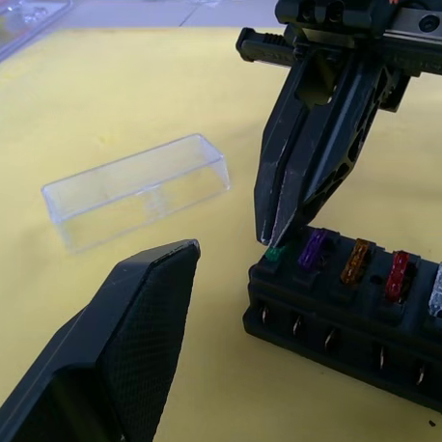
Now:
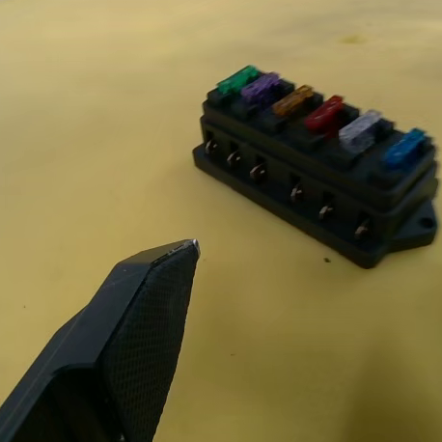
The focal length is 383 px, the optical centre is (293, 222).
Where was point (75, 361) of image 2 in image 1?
on the gripper
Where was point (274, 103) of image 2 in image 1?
[340, 271]
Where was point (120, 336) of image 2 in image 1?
on the gripper
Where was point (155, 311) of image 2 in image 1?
on the gripper
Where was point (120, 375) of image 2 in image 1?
on the gripper
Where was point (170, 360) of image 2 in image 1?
on the gripper
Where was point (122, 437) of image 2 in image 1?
on the gripper
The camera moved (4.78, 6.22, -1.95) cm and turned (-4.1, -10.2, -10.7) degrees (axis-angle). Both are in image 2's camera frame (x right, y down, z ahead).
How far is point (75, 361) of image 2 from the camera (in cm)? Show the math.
In image 1: it moves with the camera, so can't triangulate
Depth by eye ≈ 5.5 cm
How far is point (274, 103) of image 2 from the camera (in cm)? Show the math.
In image 1: (340, 271)
Lens distortion: small
With the camera's turn undone = (340, 271) rotated by (4.1, 10.2, 10.7) degrees = (403, 259)
Shift in y = 259 - 103 = 156 px
Pixels from centre = 259 - 222 = 37 px
Depth = (focal length * move down - pixels from centre * move ahead) / shift = (383 * 6.22 - 37 * (-1.95)) / 156 = (2382.26 - (-72.15)) / 156 = 2454.41 / 156 = 15.7 cm
